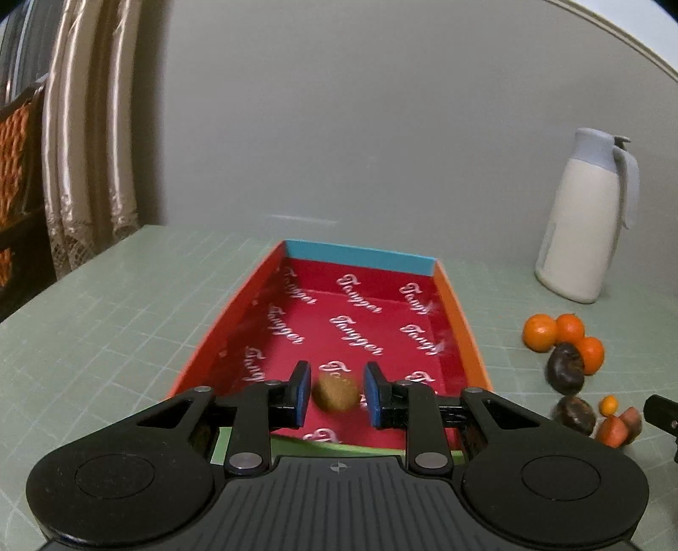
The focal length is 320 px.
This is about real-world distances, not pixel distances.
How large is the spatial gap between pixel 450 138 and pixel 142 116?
59.7 centimetres

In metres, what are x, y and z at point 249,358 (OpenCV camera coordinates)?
(-0.070, 0.052, 0.240)

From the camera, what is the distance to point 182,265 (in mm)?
384

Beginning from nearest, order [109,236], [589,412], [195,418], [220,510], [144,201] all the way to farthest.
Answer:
[220,510] < [195,418] < [589,412] < [109,236] < [144,201]

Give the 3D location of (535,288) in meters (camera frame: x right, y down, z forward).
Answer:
(0.306, -0.007, 0.423)

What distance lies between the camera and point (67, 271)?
46.3 centimetres

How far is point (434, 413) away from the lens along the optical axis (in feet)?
0.267

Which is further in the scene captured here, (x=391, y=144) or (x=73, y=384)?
(x=391, y=144)

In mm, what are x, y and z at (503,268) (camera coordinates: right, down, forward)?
(274, -40, 473)

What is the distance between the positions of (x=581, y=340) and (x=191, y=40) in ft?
2.502

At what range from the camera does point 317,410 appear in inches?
8.01

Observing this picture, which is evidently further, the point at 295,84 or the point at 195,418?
the point at 295,84

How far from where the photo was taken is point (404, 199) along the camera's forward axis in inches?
19.78

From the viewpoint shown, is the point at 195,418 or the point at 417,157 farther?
the point at 417,157

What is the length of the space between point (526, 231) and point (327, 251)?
0.384 metres

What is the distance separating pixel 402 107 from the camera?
43.4 centimetres

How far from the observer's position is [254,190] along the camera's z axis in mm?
534

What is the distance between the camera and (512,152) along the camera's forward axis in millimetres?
432

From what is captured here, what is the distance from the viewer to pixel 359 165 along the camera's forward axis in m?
0.489

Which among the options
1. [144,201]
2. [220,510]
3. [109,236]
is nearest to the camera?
[220,510]

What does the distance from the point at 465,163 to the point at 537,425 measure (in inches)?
19.13

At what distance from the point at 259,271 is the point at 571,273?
43.0 centimetres

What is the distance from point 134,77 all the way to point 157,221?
0.335 m
